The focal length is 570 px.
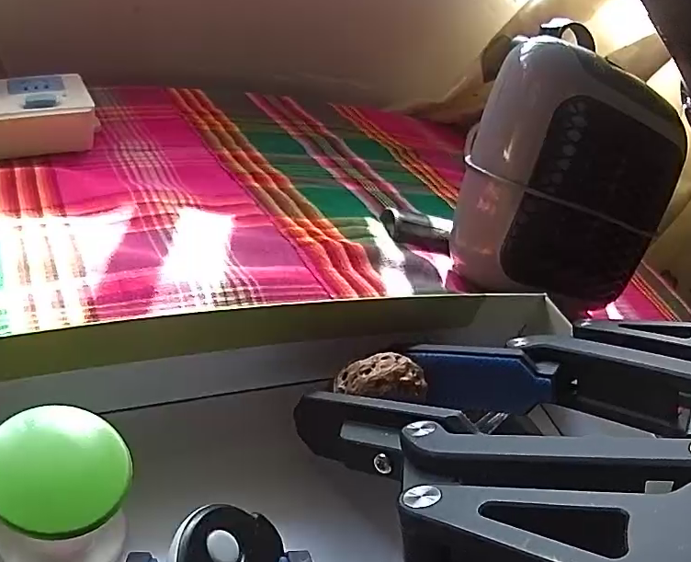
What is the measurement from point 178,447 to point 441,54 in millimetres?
501

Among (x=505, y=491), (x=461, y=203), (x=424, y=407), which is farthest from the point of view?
(x=461, y=203)

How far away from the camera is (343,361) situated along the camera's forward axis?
7.29 inches

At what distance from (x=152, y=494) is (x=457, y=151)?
1.366 ft

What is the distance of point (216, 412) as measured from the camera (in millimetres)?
163

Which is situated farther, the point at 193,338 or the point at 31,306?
the point at 31,306

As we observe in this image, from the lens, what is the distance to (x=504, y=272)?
0.883 ft

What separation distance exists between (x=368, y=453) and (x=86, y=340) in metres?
0.075

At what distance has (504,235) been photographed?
25.8cm

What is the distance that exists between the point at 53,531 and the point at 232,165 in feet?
0.839

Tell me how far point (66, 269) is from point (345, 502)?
133mm

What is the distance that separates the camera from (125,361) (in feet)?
0.463

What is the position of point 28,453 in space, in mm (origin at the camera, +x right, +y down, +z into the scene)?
(-65, 34, 99)

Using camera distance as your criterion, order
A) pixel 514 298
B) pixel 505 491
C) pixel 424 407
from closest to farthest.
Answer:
pixel 505 491 < pixel 424 407 < pixel 514 298

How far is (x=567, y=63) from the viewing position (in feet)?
0.741

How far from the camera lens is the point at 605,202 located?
0.844ft

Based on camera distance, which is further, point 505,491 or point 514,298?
point 514,298

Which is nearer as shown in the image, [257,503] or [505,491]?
[505,491]

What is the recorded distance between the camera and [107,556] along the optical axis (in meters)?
0.111

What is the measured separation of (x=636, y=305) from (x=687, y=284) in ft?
1.923

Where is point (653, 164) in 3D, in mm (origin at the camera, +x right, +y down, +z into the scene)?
(156, -67, 253)

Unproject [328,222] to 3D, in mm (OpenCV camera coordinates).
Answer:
(-8, -30, 293)

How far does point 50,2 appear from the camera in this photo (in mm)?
358
